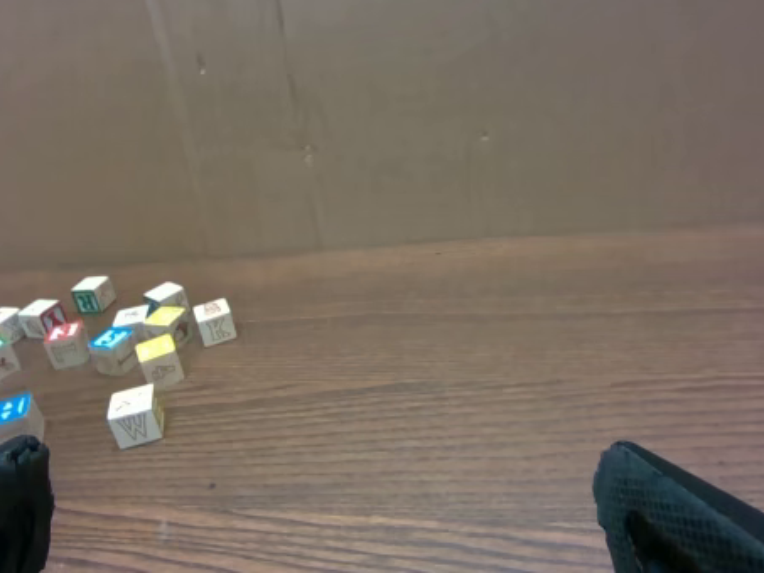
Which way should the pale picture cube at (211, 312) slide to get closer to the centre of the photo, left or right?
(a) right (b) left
a
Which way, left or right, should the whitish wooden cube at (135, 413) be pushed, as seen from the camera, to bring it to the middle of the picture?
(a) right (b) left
a
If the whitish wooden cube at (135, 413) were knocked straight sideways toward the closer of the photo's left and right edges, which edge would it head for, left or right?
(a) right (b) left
b
